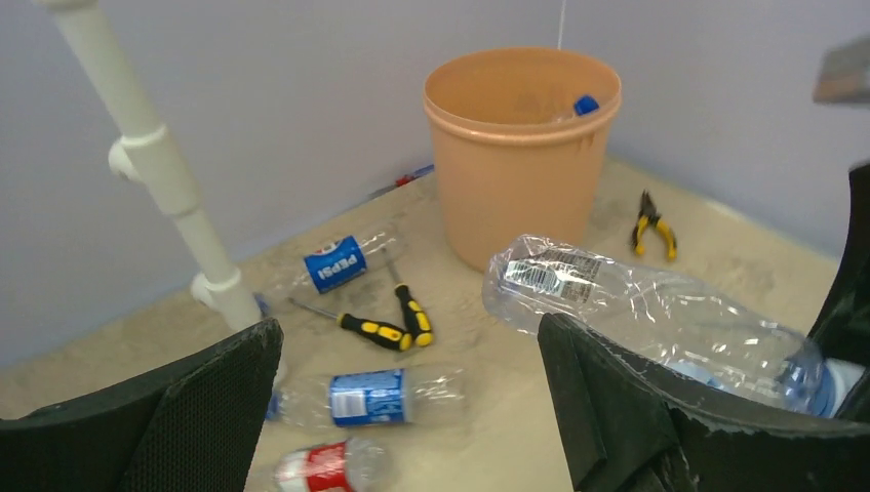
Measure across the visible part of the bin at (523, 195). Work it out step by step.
Actual size ~ 20.7 cm
Edges: (435, 169), (607, 139)
Size in the image = sqrt((607 - 435)**2 + (169 - 139)**2) = 175 px
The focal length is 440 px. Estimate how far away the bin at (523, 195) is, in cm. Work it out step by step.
Depth = focal length * actual size / size in the image = 440 * 20.7 / 175 = 52.0 cm
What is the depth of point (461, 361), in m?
0.539
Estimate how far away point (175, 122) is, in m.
0.569
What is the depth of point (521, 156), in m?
0.475
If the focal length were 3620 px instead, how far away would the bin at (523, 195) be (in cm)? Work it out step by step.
Depth = focal length * actual size / size in the image = 3620 * 20.7 / 175 = 428.2 cm
